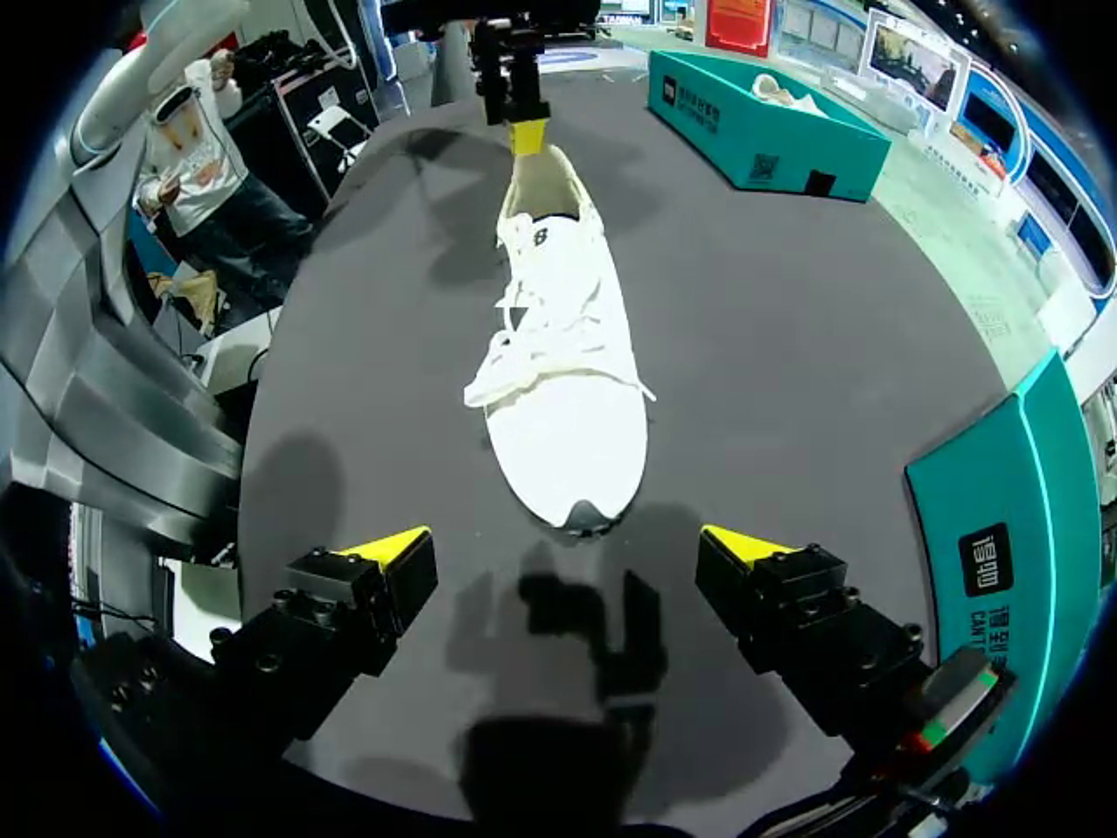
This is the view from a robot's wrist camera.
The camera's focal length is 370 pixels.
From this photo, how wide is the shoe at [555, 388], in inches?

3.5 in wide.

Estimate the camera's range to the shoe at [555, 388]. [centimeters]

Roughly 19.9 cm from the viewpoint.

